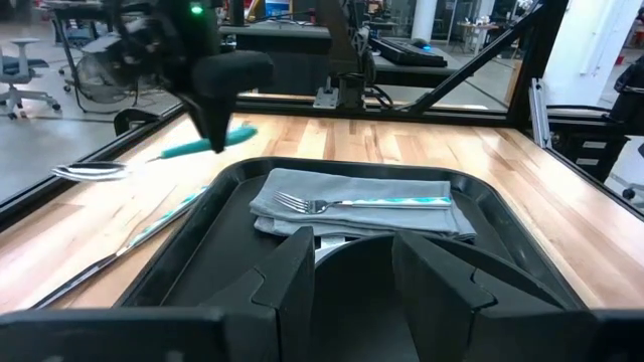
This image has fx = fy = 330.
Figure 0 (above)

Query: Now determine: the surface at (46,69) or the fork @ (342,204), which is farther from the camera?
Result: the surface at (46,69)
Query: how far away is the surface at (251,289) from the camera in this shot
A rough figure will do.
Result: about 0.07m
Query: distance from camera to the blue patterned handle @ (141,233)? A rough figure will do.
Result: about 0.35m
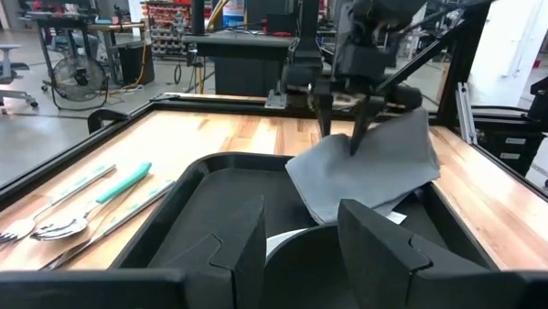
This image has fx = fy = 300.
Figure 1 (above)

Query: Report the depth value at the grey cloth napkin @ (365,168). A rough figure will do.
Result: about 0.41m
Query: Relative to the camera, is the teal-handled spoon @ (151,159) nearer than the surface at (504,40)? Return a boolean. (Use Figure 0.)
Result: true
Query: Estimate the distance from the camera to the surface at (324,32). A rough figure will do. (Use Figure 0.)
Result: about 1.01m
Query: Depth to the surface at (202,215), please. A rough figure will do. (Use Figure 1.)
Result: about 0.38m
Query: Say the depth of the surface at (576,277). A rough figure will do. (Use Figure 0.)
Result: about 0.33m
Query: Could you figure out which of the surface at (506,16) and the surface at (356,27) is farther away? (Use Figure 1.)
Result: the surface at (506,16)
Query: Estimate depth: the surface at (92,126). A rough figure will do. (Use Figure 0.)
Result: about 2.76m
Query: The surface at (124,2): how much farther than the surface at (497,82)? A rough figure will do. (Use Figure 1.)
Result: about 1.00m
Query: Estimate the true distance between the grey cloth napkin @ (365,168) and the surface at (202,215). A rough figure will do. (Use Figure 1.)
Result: about 0.23m
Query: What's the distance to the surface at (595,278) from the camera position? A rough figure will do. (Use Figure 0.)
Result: about 0.33m
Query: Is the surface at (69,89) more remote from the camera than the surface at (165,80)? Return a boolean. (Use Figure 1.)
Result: false
